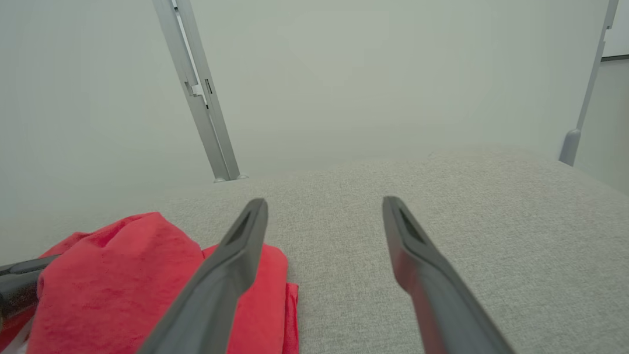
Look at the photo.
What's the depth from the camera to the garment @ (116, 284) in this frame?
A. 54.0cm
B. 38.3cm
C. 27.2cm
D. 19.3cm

D. 19.3cm

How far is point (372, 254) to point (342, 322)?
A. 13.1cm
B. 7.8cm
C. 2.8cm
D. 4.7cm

B. 7.8cm

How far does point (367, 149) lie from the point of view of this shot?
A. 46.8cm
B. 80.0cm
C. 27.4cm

B. 80.0cm

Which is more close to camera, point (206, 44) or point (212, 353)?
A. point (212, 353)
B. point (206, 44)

A. point (212, 353)

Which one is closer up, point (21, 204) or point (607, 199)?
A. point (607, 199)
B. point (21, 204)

A. point (607, 199)

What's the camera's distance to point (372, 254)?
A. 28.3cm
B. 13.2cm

A. 28.3cm

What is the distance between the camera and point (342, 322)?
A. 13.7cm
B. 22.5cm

B. 22.5cm

